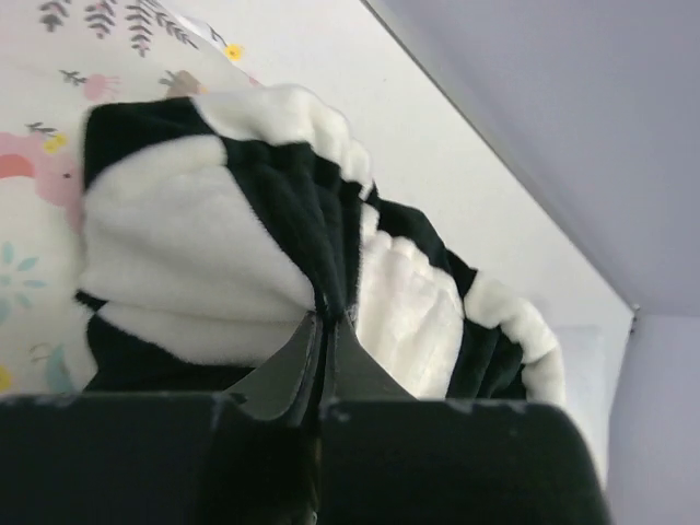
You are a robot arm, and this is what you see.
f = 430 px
Query: Guess how far the spot at pixel (364, 108) is from the lens. Measure in m. No need to be exact. Answer in JSON.
Result: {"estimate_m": 0.50}
Query: Is distance camera to the spot at pixel (200, 421) smaller than 0.014 meters? Answer in JSON.
Result: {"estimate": false}
Query: Order the spot at pixel (555, 247) and the spot at pixel (60, 333) by distance to the camera: which is closest? Answer in JSON.
Result: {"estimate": "spot at pixel (60, 333)"}
